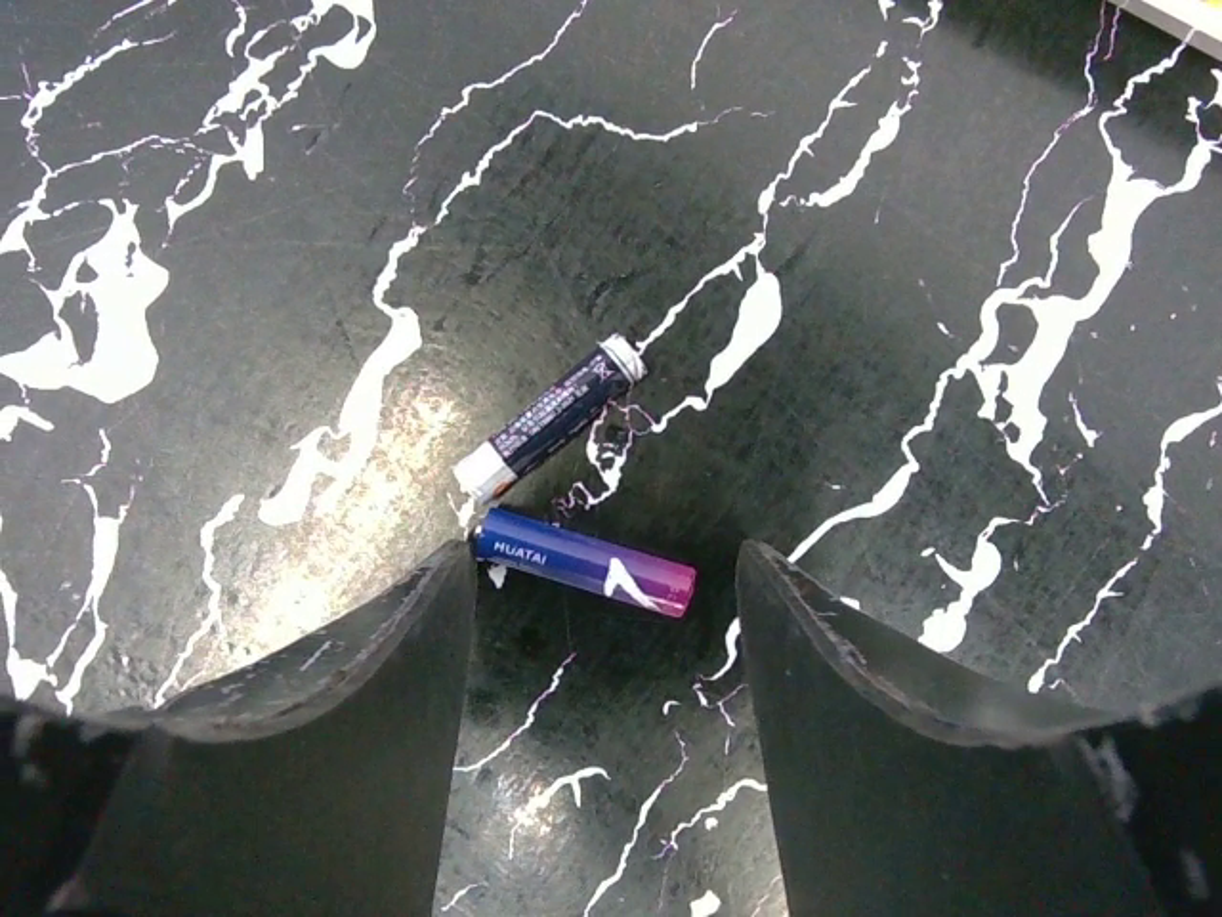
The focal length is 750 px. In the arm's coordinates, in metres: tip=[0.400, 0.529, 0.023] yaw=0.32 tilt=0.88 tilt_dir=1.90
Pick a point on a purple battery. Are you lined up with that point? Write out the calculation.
Purple battery: pixel (583, 560)
Going straight down, the gripper lands at: (609, 564)
Offset right in the picture ≈ -0.005 m
Offset up in the picture ≈ 0.002 m
Picture right, in the arm's axes = (cos(yaw), sin(yaw)) = (cos(0.32), sin(0.32)) = (0.949, 0.315)
Picture up, in the arm's axes = (-sin(yaw), cos(yaw)) = (-0.315, 0.949)
Move = offset right * picture right + offset up * picture up = -0.005 * (0.949, 0.315) + 0.002 * (-0.315, 0.949) = (-0.005, 0.000) m
New position = tip + move = (0.400, 0.529) + (-0.005, 0.000) = (0.395, 0.529) m
Length of the move = sqrt((-0.005)^2 + 0.000^2) = 0.005 m
Lined up (within 0.02 m)? 0.005 < 0.02, so yes
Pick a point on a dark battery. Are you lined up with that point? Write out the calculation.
Dark battery: pixel (550, 417)
Going straight down, the gripper lands at: (609, 564)
Offset right in the picture ≈ -0.010 m
Offset up in the picture ≈ 0.029 m
Picture right, in the arm's axes = (cos(yaw), sin(yaw)) = (cos(0.32), sin(0.32)) = (0.949, 0.315)
Picture up, in the arm's axes = (-sin(yaw), cos(yaw)) = (-0.315, 0.949)
Move = offset right * picture right + offset up * picture up = -0.010 * (0.949, 0.315) + 0.029 * (-0.315, 0.949) = (-0.019, 0.024) m
New position = tip + move = (0.400, 0.529) + (-0.019, 0.024) = (0.381, 0.553) m
Length of the move = sqrt((-0.019)^2 + 0.024^2) = 0.031 m
Lined up (within 0.02 m)? 0.031 >= 0.02, so no
